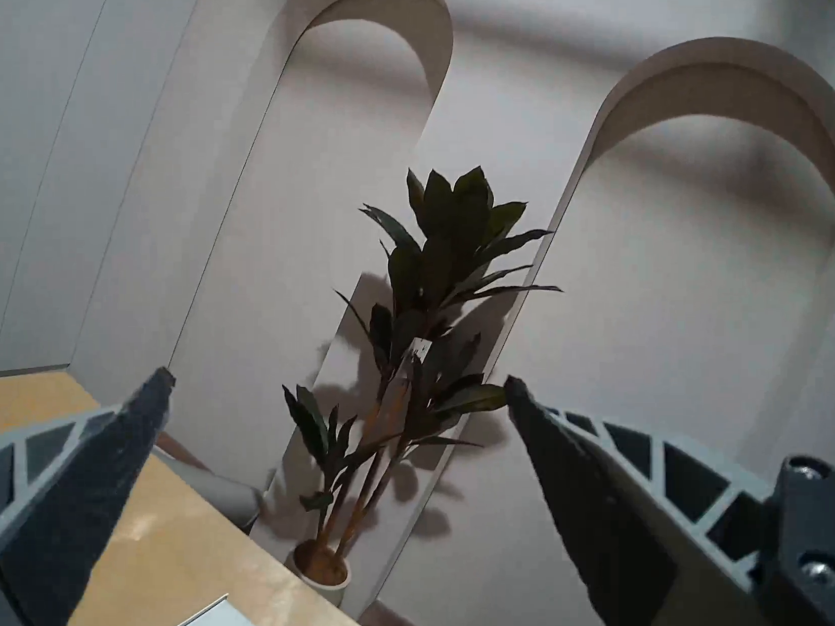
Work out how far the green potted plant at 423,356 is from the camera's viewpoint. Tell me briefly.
Estimated at 55.2 in.

